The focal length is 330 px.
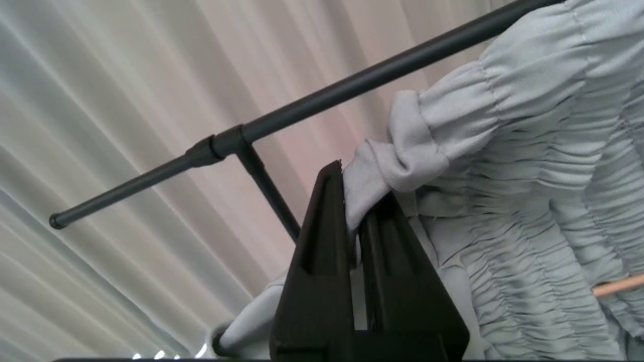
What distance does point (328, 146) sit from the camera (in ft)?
3.894

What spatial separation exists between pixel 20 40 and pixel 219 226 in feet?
3.025

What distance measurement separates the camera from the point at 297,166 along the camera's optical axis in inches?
49.32

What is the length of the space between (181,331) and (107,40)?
1.439m

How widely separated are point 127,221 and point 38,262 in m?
0.472

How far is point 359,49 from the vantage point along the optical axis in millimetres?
1014

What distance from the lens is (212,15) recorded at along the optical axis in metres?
0.987

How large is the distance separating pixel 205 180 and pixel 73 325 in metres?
1.182

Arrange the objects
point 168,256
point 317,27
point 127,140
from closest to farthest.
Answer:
point 317,27
point 127,140
point 168,256

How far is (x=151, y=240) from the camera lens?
143.7 cm

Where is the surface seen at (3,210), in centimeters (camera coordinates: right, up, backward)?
(-125.1, -10.9, -126.9)

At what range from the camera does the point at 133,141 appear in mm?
1218

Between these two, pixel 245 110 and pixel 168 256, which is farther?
pixel 168 256

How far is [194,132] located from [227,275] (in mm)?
701

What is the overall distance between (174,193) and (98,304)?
0.811m

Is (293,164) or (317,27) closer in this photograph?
(317,27)

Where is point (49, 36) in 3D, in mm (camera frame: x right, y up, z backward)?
(-860, 464, -1019)

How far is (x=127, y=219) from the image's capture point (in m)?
1.381

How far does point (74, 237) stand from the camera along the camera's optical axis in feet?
4.589

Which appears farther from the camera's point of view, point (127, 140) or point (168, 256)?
point (168, 256)

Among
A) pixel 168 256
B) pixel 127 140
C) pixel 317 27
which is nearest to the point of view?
pixel 317 27

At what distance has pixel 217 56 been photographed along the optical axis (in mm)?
1055

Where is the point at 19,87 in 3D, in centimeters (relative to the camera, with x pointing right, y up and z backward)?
(-101.8, 32.1, -108.7)
